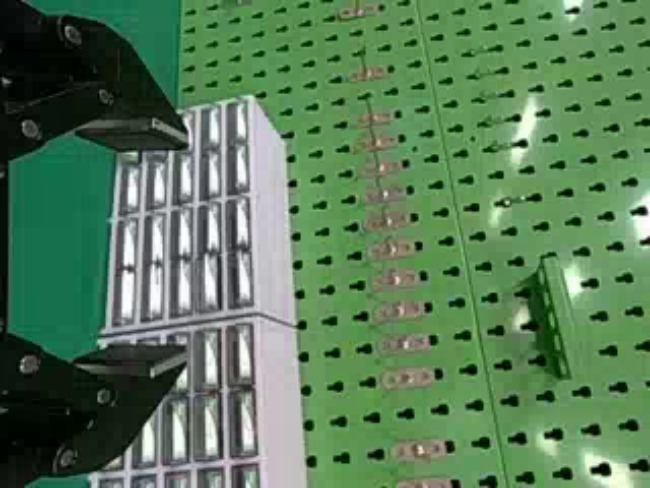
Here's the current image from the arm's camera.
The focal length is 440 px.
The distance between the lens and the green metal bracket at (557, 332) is 582 millimeters.
